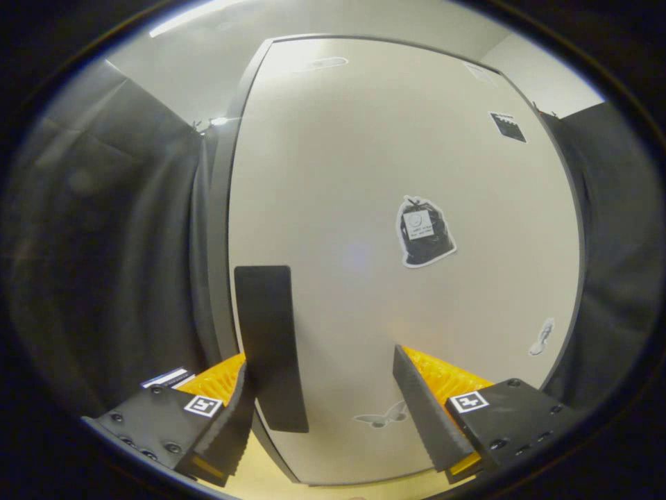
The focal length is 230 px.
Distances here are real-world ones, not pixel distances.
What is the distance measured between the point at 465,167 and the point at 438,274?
0.095 metres

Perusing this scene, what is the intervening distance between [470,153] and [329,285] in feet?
0.517

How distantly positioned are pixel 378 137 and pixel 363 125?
0.017 meters

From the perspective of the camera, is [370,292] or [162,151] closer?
[370,292]

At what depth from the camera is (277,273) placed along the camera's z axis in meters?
0.108

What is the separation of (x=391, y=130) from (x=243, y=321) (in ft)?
0.566

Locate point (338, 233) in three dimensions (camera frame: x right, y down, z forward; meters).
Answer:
(0.004, -0.012, 0.142)

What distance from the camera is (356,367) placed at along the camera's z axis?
0.136 metres

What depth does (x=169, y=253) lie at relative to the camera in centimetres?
61.3

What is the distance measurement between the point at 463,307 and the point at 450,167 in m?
0.115

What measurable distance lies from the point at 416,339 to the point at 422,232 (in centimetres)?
8.0

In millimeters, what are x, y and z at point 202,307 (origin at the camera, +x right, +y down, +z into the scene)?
(-453, 225, 673)

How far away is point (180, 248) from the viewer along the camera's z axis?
66.2 centimetres

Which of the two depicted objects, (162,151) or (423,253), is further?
(162,151)

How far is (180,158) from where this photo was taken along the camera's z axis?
2.152 ft

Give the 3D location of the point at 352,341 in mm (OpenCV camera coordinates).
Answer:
(12, 68, 138)

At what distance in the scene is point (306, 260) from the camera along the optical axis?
14.2 cm

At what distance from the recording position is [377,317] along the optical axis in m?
0.137

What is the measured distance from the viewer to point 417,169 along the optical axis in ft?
0.458

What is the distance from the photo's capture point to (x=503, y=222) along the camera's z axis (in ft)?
0.438
